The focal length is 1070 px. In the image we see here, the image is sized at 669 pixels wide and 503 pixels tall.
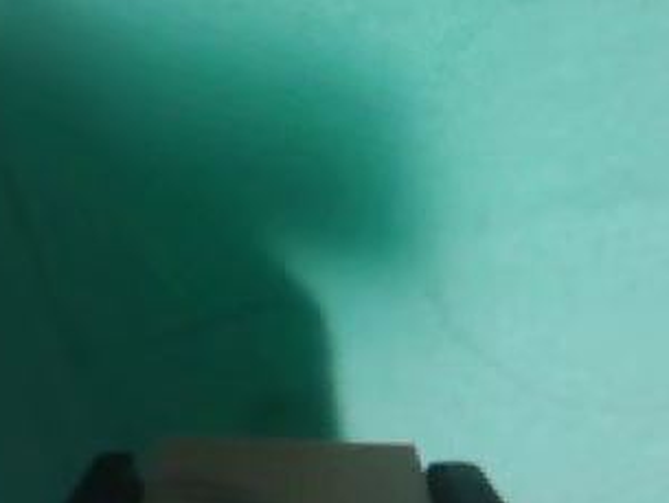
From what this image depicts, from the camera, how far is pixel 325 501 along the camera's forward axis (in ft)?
0.359

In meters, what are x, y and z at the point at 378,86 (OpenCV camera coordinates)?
(0.006, -0.022, 0.143)

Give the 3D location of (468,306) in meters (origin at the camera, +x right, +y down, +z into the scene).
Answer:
(0.018, 0.008, 0.149)

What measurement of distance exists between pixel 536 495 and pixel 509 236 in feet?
0.122

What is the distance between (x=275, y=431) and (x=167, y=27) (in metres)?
0.055

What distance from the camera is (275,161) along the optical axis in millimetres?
141

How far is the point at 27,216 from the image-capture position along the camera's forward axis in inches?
5.32

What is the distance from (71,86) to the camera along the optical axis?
0.442 ft

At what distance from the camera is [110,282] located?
0.138m

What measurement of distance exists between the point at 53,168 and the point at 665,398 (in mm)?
92

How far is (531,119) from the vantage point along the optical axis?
0.148 metres

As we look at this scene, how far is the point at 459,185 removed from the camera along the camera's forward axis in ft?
0.482

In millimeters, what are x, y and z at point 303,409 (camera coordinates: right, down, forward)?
(-4, 21, 146)

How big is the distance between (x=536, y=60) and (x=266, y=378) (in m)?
0.057

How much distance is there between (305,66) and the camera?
0.141 meters

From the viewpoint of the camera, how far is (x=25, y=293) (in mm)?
136

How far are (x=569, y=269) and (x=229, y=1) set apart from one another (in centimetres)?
6.0
